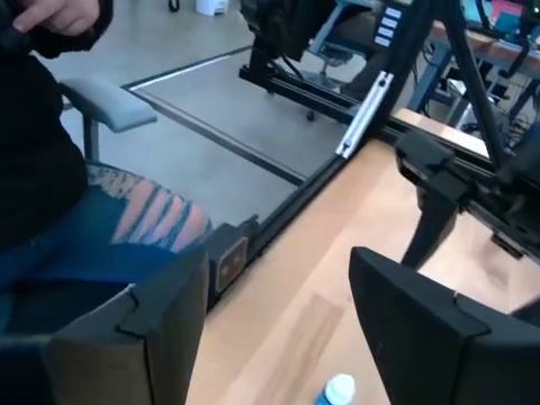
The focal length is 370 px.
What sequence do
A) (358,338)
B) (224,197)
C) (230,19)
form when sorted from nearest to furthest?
(358,338) < (224,197) < (230,19)

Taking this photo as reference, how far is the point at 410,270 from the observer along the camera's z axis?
90 millimetres

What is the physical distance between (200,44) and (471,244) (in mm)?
3309

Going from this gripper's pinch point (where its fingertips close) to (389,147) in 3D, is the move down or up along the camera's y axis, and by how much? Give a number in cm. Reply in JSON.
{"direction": "up", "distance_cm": 11.1}

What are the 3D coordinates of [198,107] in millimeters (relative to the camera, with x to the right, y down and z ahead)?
(-474, -628, 2387)

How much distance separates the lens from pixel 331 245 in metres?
0.417

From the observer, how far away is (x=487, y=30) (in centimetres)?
164.1

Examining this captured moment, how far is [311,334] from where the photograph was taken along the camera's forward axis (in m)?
0.326

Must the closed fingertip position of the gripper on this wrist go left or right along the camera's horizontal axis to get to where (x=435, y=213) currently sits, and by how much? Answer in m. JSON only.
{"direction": "right", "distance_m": 0.101}

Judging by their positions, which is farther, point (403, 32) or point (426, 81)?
point (426, 81)

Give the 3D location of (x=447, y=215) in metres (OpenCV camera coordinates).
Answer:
(0.110, 0.008, 0.233)

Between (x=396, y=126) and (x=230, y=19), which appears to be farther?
(x=230, y=19)

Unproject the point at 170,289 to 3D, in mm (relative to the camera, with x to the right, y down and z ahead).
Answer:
(-21, 18, 74)

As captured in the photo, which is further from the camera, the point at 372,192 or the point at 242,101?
the point at 242,101

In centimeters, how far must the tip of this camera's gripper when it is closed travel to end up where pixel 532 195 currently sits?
18.1

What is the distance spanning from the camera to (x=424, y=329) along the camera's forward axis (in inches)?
2.81

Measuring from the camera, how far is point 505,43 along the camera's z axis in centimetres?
152.5

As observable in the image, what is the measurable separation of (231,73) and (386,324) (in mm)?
3047

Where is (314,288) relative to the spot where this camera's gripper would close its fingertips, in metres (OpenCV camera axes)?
(0.039, 0.067, 0.255)

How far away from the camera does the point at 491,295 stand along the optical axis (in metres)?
0.413

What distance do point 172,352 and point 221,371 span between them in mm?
237

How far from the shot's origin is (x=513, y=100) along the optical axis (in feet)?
7.888

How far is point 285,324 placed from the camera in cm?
32.8

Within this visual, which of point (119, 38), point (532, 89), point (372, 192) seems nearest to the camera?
point (372, 192)

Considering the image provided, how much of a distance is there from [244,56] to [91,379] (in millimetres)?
3519

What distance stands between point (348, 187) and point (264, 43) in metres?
0.338

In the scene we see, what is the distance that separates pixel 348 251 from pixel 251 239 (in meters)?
0.118
